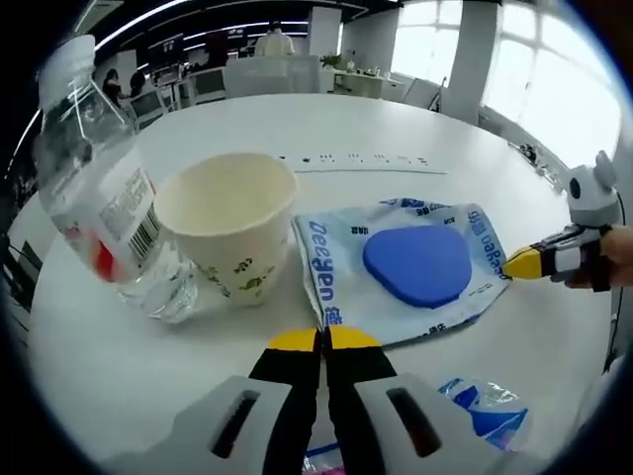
farther object (the paper cup at (230, 235) | the mask packet at (346, 280)): the mask packet
more remote of the spot at (325, 177) and the spot at (269, 240): the spot at (325, 177)
the spot at (458, 347) vs the spot at (295, 347) closest: the spot at (295, 347)
closest to lens, the spot at (474, 295) or the spot at (397, 78): the spot at (474, 295)
the spot at (197, 313) distance from lens: 12.2 centimeters
real distance the mask packet at (346, 280) to the paper cup at (230, 235): 9.2 centimeters
